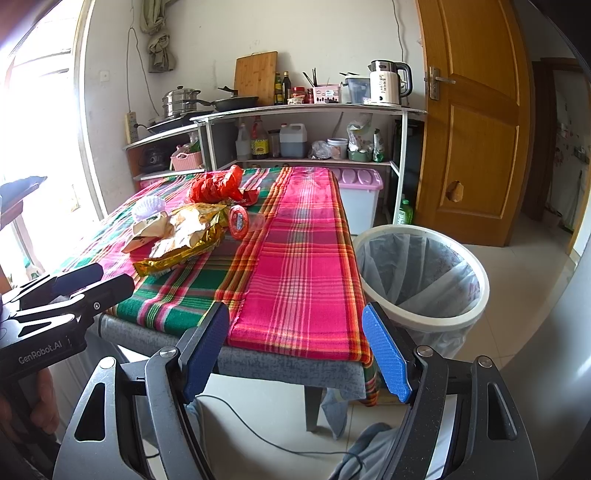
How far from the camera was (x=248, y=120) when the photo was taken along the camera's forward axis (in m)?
1.267

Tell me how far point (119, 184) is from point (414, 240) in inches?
66.71

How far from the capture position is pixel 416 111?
0.771m

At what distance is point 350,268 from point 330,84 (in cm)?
122.1

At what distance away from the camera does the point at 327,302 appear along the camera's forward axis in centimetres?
20.6

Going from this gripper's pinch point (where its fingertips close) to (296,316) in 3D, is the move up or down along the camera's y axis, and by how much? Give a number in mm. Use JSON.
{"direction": "down", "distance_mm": 23}

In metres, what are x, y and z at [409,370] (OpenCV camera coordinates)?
(0.041, 0.043, 0.065)

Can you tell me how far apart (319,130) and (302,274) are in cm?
134.9

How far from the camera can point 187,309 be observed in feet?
0.637

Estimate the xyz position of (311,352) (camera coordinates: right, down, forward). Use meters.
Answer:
(0.013, 0.078, 0.158)

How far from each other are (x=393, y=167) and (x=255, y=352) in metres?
1.250

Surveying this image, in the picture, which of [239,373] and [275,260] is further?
[275,260]

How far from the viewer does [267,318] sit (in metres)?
0.191

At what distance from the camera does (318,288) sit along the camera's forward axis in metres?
0.224

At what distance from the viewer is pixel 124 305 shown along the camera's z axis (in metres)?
0.191

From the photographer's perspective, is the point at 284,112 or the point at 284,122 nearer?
the point at 284,112

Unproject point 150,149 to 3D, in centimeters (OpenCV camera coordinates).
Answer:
(-100.7, -69.5, 125.9)

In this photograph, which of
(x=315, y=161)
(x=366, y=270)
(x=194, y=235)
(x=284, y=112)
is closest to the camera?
(x=194, y=235)

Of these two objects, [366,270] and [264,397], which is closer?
[366,270]

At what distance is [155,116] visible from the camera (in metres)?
1.326

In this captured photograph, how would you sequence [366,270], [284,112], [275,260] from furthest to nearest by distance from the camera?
[284,112], [366,270], [275,260]

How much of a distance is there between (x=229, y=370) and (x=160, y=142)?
1622 millimetres

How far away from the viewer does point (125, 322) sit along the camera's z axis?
18.4 centimetres

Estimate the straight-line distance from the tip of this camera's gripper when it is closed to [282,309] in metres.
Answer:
0.074

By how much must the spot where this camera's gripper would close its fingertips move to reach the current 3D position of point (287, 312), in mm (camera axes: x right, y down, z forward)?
(-7, 20, 67)

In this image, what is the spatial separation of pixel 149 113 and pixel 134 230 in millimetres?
1604

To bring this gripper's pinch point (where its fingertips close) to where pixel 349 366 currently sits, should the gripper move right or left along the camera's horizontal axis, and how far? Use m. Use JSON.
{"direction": "right", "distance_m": 0.043}
